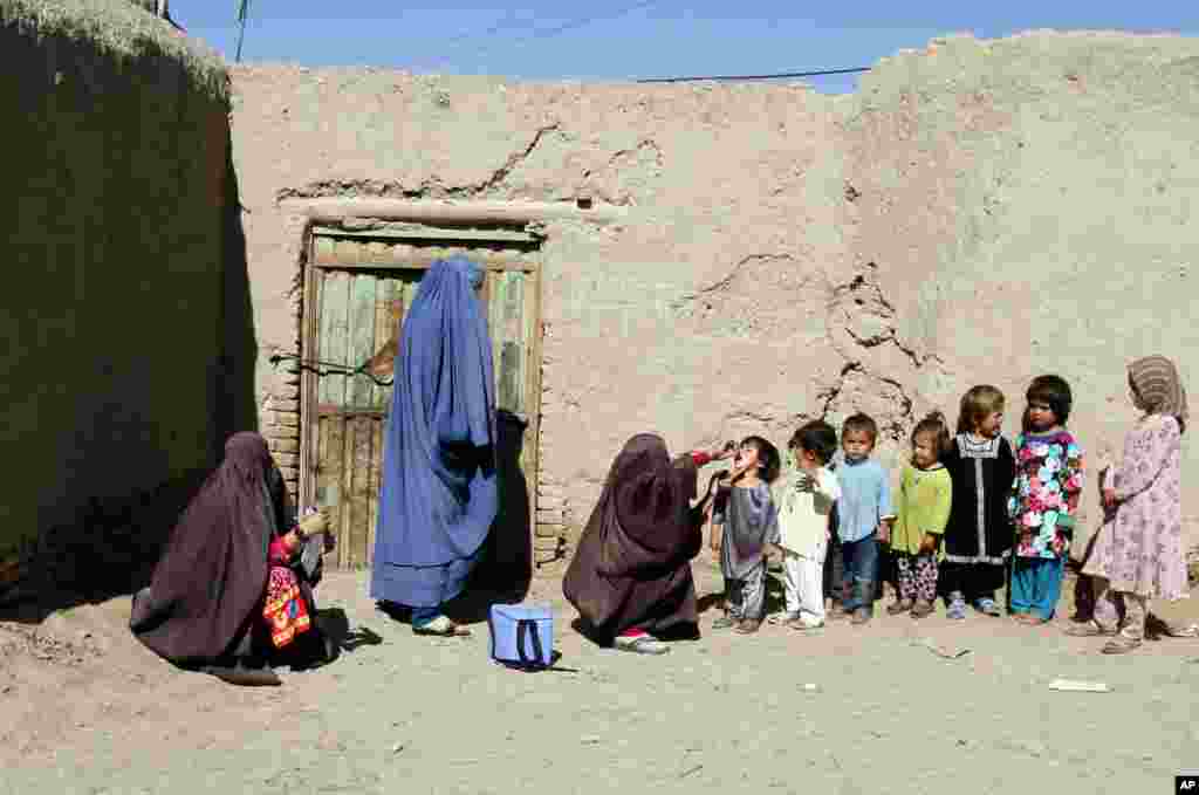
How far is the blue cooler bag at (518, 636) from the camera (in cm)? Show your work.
Opposite edges: (489, 636), (555, 636)
Actual size ≈ 26.0 cm
Apparent size = 555 - 489 = 66 px
Focal length ≈ 1370 px
Depth = focal length · actual size / apparent size = 1370 · 26.0 / 66 = 539.7 cm
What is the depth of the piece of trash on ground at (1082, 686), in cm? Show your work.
Opposite edges: (1047, 684), (1108, 687)
Actual size ≈ 23.5 cm
Apparent size = √((1108 - 1047)² + (687 - 684)²) = 61 px
Depth = focal length · actual size / apparent size = 1370 · 23.5 / 61 = 527.8 cm
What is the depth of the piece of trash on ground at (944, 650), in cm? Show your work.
Opposite edges: (913, 643), (970, 654)
Actual size ≈ 24.2 cm
Apparent size = √((970 - 913)² + (654 - 643)²) = 58 px
Depth = focal length · actual size / apparent size = 1370 · 24.2 / 58 = 571.6 cm
